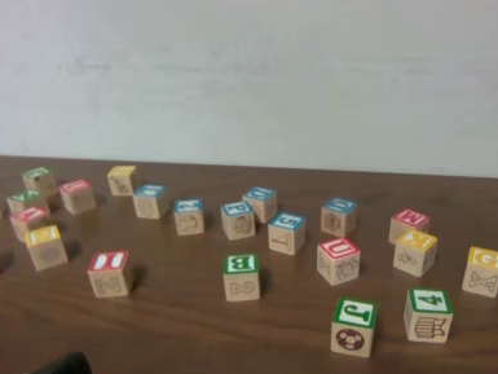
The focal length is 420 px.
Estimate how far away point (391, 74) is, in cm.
55.2
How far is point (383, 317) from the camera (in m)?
0.35
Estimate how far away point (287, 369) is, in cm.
30.9
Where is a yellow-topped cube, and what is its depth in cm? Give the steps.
Position in the image: (487, 260)
Edge pixels: (479, 294), (489, 250)
Apparent size = √((489 - 479)² + (294 - 250)²) = 45 px
True size ≈ 4.1 cm
Depth = focal length × true size / apparent size = 420 × 4.1 / 45 = 38.3 cm
